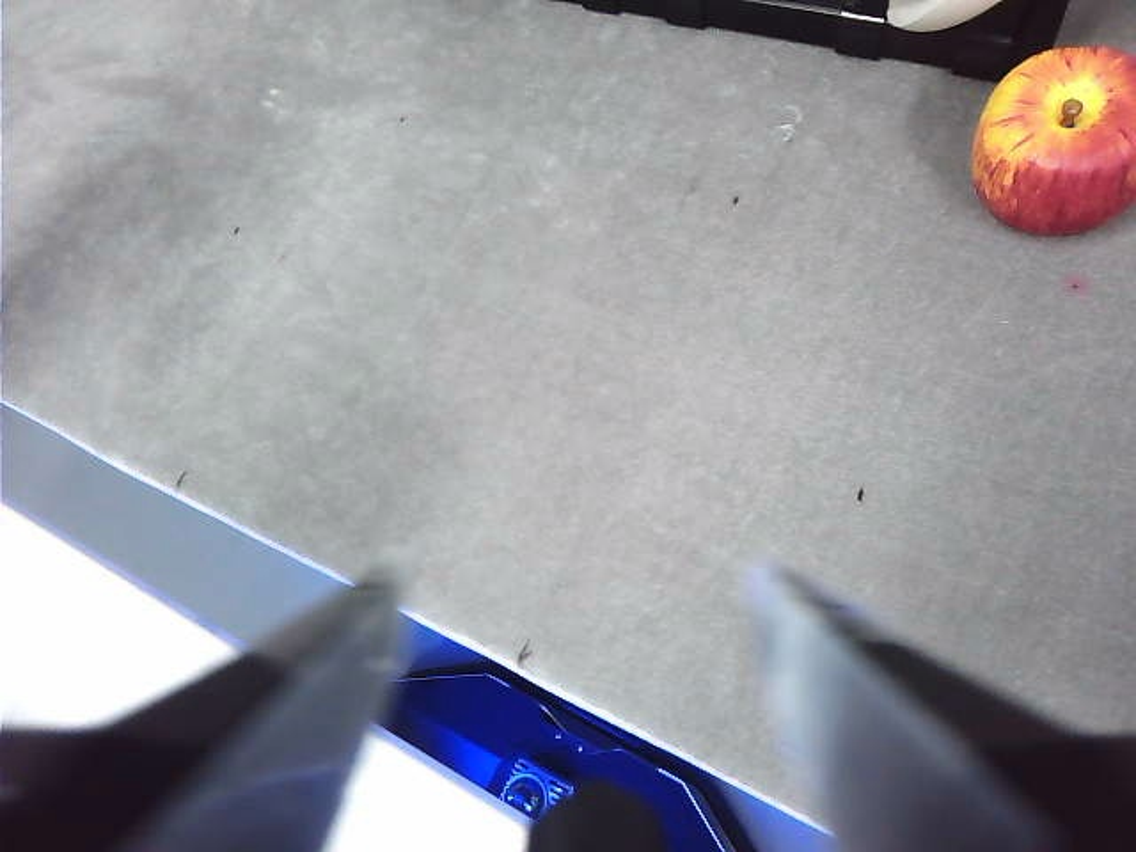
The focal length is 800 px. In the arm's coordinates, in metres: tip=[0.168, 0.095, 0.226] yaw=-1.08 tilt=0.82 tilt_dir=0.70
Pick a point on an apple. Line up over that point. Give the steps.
Apple: pixel (1058, 137)
Going straight down, the gripper lands at: (693, 705)
Offset right in the image ≈ 0.165 m
Offset up in the image ≈ 0.216 m
Image right, in the arm's axes = (cos(yaw), sin(yaw)) = (cos(-1.08), sin(-1.08)) = (0.471, -0.882)
Image up, in the arm's axes = (-sin(yaw), cos(yaw)) = (0.882, 0.471)
Move = offset right · image right + offset up · image up = 0.165 · (0.471, -0.882) + 0.216 · (0.882, 0.471) = (0.268, -0.044) m
Target = tip + move = (0.168, 0.095) + (0.268, -0.044) = (0.436, 0.051) m
Length of the move = √(0.268² + (-0.044)²) = 0.272 m
Lined up before moving (within 0.02 m)? 0.272 ≥ 0.02, so no
